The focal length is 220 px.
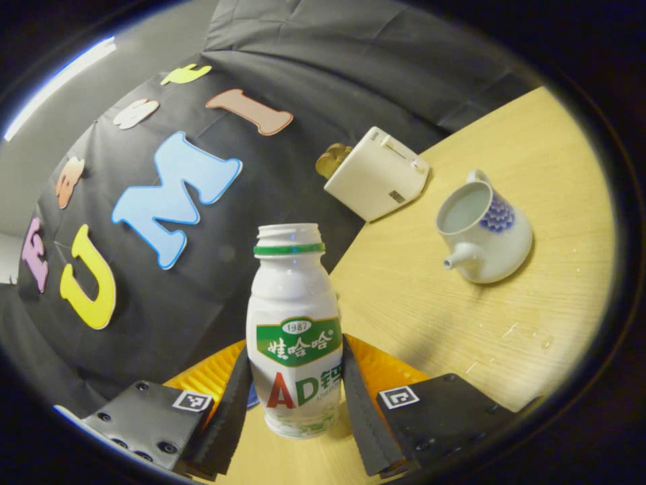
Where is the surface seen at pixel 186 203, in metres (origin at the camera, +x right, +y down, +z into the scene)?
(-0.362, -0.122, 0.487)

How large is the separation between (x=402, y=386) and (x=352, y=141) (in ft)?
2.29

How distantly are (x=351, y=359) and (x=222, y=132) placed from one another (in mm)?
699

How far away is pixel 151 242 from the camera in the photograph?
1.490ft

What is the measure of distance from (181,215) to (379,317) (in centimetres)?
53.9

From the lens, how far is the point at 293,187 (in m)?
0.57

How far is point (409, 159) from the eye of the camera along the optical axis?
0.39m

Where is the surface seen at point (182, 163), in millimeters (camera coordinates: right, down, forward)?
(-397, -268, 488)

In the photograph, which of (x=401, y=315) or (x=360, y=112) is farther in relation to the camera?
(x=360, y=112)

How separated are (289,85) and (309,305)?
828mm

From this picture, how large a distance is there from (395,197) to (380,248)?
0.12 metres

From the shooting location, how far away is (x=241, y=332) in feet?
1.67

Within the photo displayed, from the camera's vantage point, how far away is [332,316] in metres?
0.11

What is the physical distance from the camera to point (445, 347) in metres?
0.14

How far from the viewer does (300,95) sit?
0.58 m

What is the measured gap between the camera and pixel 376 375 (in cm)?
9.0

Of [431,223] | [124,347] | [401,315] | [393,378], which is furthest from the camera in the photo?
[124,347]

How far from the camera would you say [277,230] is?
0.363 feet

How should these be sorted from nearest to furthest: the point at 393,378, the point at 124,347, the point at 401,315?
the point at 393,378 < the point at 401,315 < the point at 124,347

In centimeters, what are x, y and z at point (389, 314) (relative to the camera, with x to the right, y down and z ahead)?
(8.5, 10.0, 24.5)

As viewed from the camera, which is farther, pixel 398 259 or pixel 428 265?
pixel 398 259

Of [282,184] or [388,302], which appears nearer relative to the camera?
[388,302]

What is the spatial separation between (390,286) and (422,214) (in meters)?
0.16
